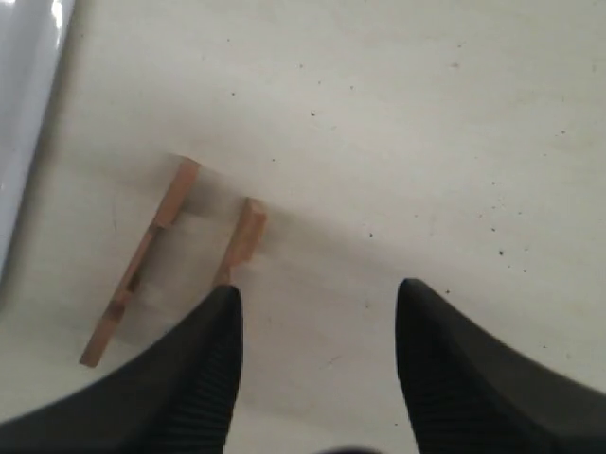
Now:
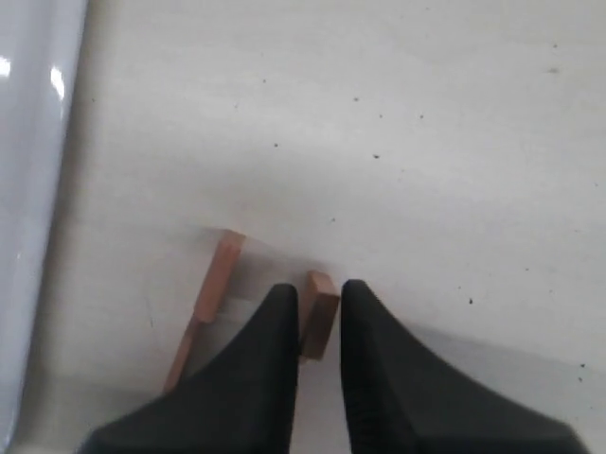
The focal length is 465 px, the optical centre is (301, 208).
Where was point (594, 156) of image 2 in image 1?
[476, 135]
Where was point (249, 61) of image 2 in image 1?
[218, 20]
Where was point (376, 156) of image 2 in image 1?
[313, 114]
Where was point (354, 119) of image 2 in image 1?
[298, 81]
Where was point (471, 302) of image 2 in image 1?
[371, 236]
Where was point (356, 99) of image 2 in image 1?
[302, 66]
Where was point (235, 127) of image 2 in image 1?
[201, 74]
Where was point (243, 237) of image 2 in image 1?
[199, 165]
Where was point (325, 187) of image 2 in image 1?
[269, 133]
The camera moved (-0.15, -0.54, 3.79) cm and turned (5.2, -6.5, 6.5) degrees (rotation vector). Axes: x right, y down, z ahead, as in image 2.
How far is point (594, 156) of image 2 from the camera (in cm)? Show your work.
In image 1: (476, 135)
Lens distortion: small
Corrected for the turn = (476, 135) rotated by (-5.2, 6.5, -6.5) degrees = (529, 152)
Disparity in x = 529 - 594 = -65 px
Pixels from centre = 529 - 301 = 228 px
Depth = (focal length · move right - pixels from centre · move ahead) / disparity = (465 · (-0.15) - 228 · 3.79) / (-65) = (-69.75 - 864.12) / (-65) = -933.87 / (-65) = 14.4 cm
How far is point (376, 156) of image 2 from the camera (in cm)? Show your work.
In image 1: (313, 114)
Lens distortion: small
Corrected for the turn = (313, 114) rotated by (-5.2, 6.5, -6.5) degrees = (357, 153)
Disparity in x = 357 - 376 = -19 px
Pixels from centre = 357 - 301 = 56 px
Depth = (focal length · move right - pixels from centre · move ahead) / disparity = (465 · (-0.15) - 56 · 3.79) / (-19) = (-69.75 - 212.24) / (-19) = -281.99 / (-19) = 14.8 cm
